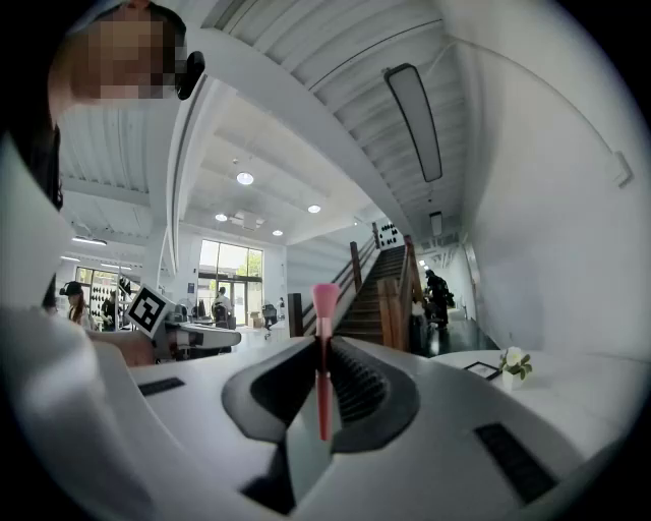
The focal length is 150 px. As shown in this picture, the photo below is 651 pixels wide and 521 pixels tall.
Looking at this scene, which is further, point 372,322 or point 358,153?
point 372,322

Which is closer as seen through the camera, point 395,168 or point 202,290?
point 395,168

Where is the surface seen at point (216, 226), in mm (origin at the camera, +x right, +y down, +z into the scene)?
(-5282, -1675, 6209)

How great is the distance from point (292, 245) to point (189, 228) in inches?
249.52

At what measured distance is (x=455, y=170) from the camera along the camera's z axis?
61.46 inches

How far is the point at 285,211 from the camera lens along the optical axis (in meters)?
6.562

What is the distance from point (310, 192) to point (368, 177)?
477.7cm

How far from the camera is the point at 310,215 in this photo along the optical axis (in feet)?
23.566

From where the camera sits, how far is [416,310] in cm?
240.4

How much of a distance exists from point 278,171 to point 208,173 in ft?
8.298

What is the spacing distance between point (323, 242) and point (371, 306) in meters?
1.612

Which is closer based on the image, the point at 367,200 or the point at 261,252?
the point at 367,200

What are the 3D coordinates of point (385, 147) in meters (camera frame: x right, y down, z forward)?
(0.602, -1.214, 1.343)

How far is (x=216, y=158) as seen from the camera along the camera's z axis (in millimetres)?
3682

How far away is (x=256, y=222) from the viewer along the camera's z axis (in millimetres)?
6581

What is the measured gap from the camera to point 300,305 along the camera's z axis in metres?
2.177

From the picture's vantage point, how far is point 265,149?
3859mm

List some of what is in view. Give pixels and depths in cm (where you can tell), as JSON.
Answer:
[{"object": "pink stick", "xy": [324, 375], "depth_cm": 9.5}, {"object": "table", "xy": [580, 392]}]
